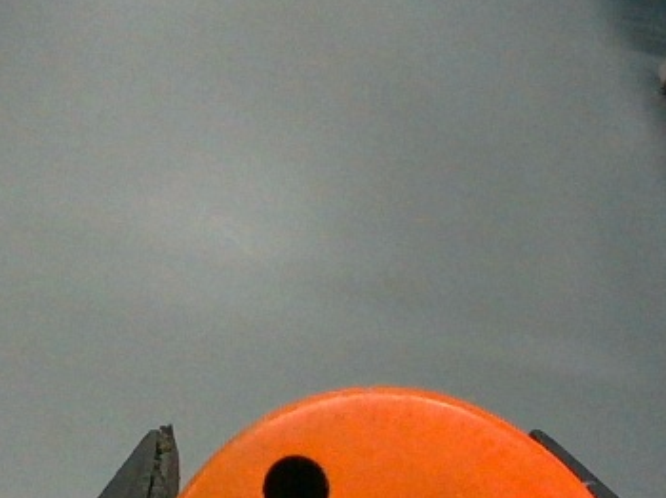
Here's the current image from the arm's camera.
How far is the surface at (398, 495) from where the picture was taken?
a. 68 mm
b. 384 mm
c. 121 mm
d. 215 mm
a.
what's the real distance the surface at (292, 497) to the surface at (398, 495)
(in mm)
10 mm.
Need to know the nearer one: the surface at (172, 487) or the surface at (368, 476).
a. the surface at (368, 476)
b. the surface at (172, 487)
a.
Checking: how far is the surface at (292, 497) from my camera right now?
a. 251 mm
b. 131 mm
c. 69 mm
c.
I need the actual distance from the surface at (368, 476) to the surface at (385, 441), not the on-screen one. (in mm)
3 mm.
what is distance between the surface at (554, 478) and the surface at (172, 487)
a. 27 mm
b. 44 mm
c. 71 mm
b.
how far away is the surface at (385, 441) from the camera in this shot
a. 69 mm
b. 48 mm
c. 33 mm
a.
